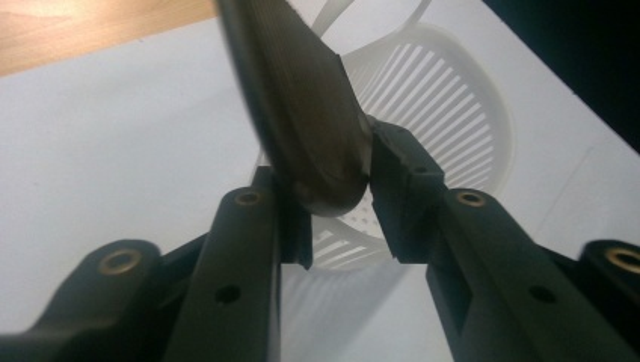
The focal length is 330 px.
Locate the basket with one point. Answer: (x=453, y=113)
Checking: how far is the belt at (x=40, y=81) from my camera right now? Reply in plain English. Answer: I can't see the belt here.
